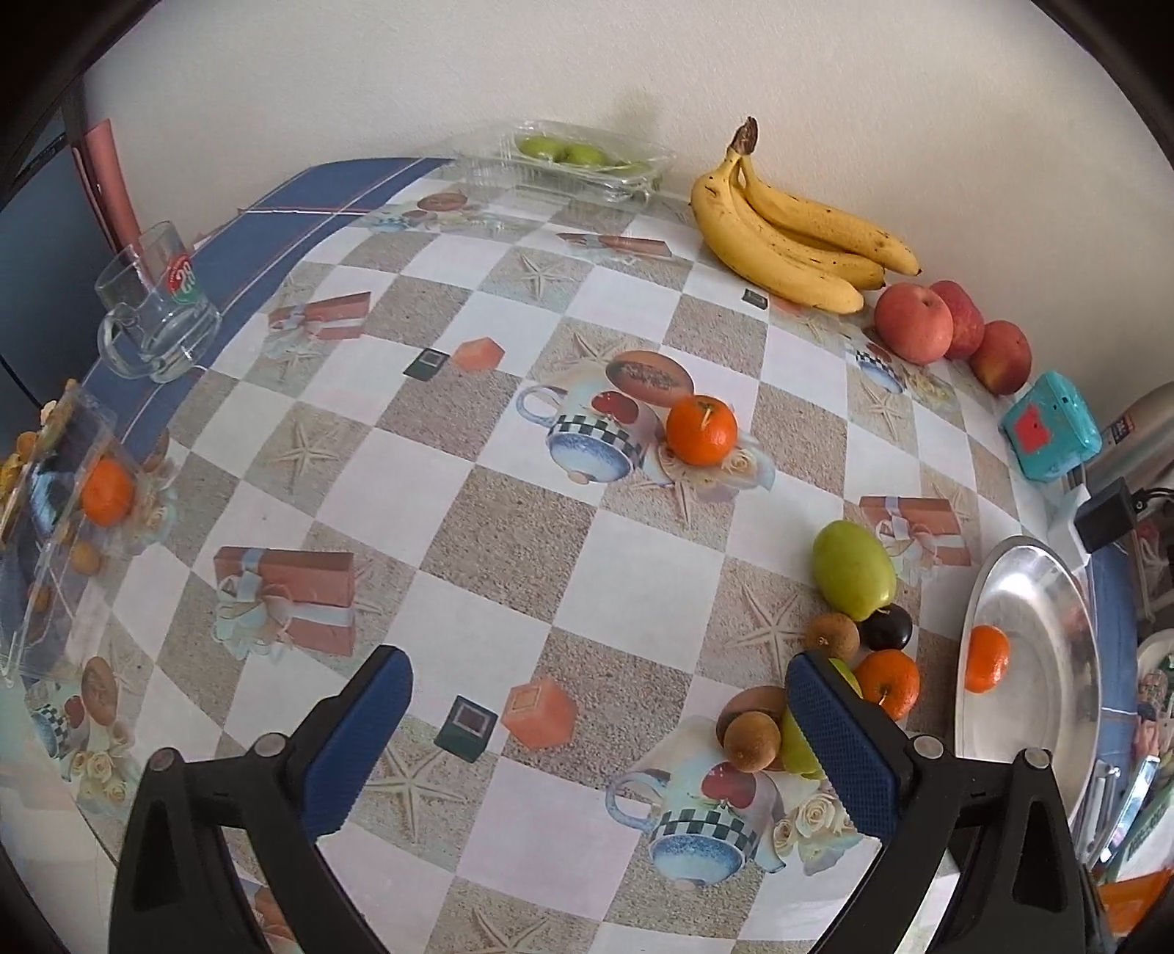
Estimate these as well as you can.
depth of the small orange seen at <703, 425>
(in centimeters) Just the number.
21.0

I'd like to know the width of the small orange seen at <703, 425>. (in centimeters) Just the number.
3.6

At what distance from the camera does the green pear seen at <853, 574> appear, in centimeters? Just the number.
18.4

